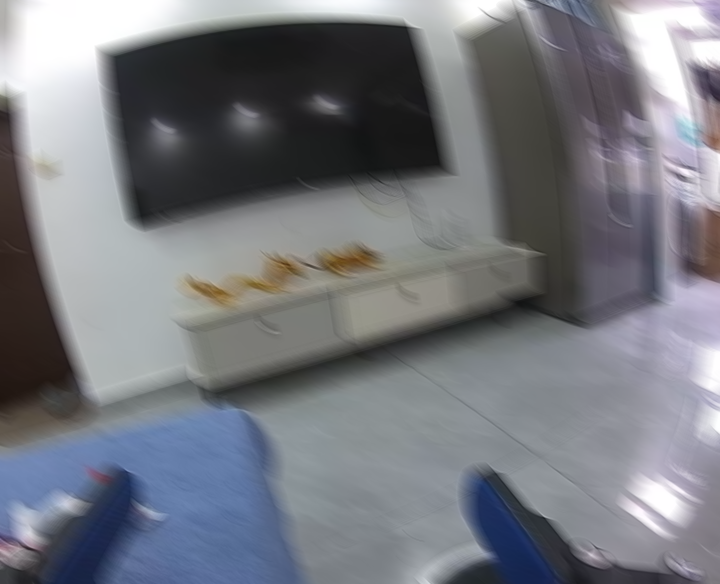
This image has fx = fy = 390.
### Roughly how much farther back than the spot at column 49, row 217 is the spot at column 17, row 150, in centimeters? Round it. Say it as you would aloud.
Twenty-eight centimetres.

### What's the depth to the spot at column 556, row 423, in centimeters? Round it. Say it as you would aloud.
One hundred eleven centimetres.

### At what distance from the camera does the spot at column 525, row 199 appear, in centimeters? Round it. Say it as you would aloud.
Two hundred three centimetres.

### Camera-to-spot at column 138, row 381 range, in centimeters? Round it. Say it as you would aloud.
One hundred fifty-nine centimetres.

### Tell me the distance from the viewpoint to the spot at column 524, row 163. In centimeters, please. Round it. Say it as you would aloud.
One hundred ninety-five centimetres.

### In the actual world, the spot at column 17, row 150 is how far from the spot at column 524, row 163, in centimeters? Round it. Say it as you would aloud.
Two hundred ninety-seven centimetres.

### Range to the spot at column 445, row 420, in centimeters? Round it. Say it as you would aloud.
One hundred twenty-three centimetres.

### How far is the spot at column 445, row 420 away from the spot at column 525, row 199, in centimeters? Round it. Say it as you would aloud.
One hundred forty centimetres.

